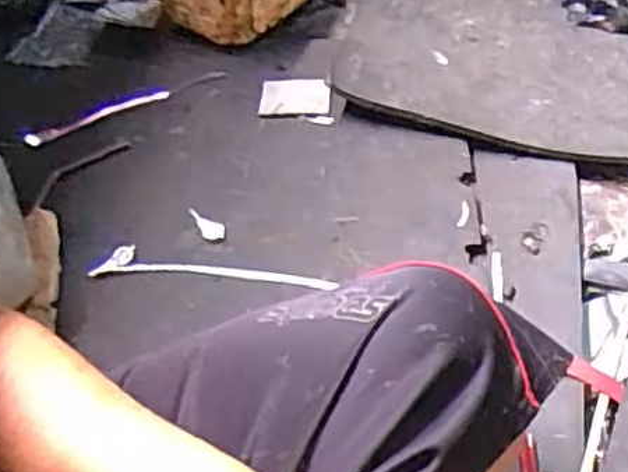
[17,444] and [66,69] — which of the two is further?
[66,69]

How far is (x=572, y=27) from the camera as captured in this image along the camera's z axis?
0.956 m

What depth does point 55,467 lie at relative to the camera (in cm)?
34.2

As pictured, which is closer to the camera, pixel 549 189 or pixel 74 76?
pixel 549 189

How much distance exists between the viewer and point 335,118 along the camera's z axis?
84.6 cm

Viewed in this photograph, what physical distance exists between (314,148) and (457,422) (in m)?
0.450

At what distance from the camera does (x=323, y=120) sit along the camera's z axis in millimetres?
847

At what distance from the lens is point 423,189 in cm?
78.1

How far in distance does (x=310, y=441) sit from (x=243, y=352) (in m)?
0.078

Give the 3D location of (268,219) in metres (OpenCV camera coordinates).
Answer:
(-0.038, -0.014, 0.767)

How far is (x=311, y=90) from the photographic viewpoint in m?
0.857

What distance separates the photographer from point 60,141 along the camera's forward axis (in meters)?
0.849

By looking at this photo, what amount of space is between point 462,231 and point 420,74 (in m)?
0.220

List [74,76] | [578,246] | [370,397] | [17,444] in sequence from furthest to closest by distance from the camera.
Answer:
1. [74,76]
2. [578,246]
3. [370,397]
4. [17,444]

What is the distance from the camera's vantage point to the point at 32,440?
35.1 centimetres

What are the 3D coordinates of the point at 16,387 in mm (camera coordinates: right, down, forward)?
(-120, 63, 366)

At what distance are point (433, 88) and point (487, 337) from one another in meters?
0.467

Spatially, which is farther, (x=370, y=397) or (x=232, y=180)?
(x=232, y=180)

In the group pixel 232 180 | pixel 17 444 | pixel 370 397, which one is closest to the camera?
pixel 17 444

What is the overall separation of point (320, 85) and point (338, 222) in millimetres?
170

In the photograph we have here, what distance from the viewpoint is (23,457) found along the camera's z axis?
35.1cm

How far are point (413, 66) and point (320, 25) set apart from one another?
0.150m

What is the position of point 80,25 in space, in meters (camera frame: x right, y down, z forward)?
(-0.248, -0.230, 0.962)
